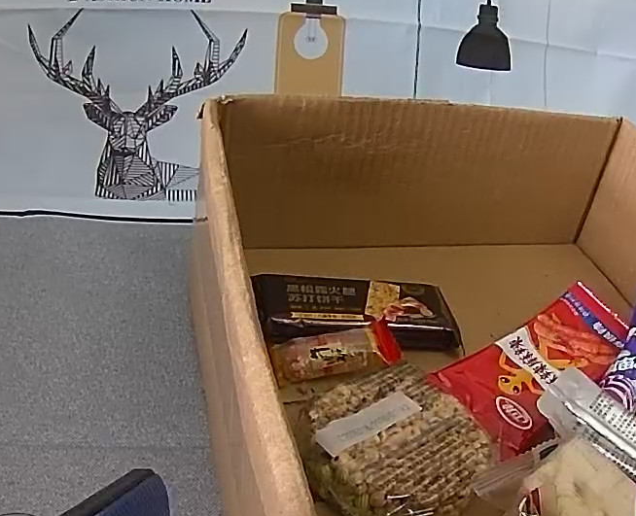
Of point (114, 140) and point (474, 402), the more remote from the camera is point (114, 140).
From the lens, point (444, 407) is about 0.321 meters away.
The estimated depth of point (528, 7) from the camera is 0.656 meters.
The distance from the camera to point (83, 381) is 0.376 meters.
